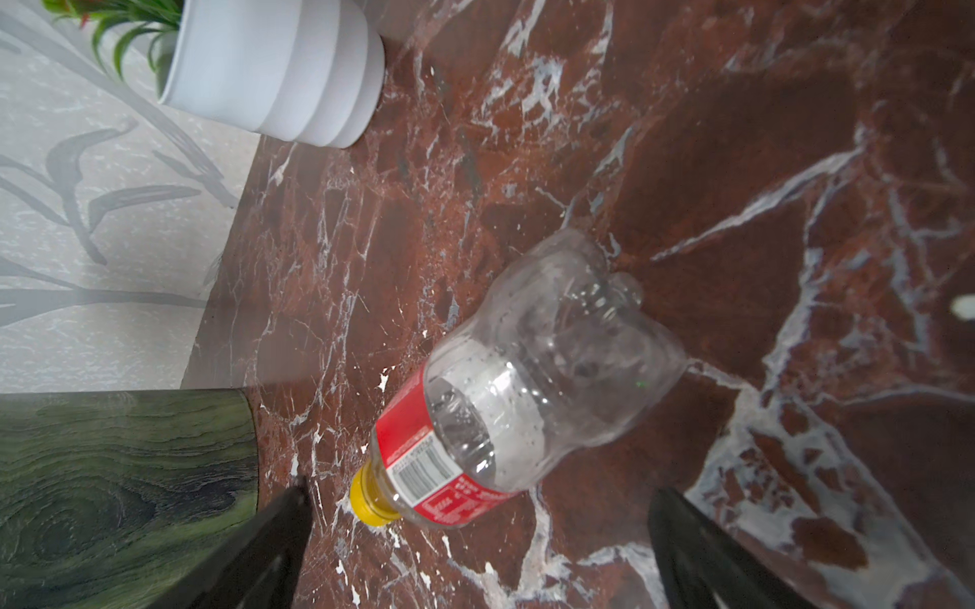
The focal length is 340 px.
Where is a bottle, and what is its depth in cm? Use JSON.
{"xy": [543, 377], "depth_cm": 9.8}
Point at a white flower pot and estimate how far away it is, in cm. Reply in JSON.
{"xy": [275, 68], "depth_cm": 20.4}
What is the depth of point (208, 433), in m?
0.352
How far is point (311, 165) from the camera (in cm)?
33.5
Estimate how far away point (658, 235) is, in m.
0.128
